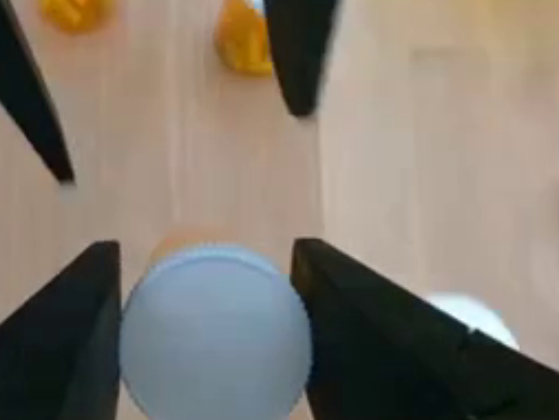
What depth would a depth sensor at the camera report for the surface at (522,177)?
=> about 363 millimetres
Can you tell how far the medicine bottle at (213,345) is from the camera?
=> about 96 millimetres
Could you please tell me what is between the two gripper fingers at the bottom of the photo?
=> A round, pale lid is between the two dark gripper fingers.
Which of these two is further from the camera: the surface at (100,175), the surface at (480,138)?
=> the surface at (480,138)
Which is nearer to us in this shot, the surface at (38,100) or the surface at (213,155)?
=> the surface at (38,100)
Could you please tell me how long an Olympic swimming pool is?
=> 50 metres
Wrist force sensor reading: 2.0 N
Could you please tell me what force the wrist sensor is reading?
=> The wrist force sensor is reading 2.0 N.
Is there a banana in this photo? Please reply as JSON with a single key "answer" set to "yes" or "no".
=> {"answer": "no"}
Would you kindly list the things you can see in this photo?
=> I can see dark gripper fingers, a round pale lid, orange bottle-like objects, a round white object and a light wooden surface.
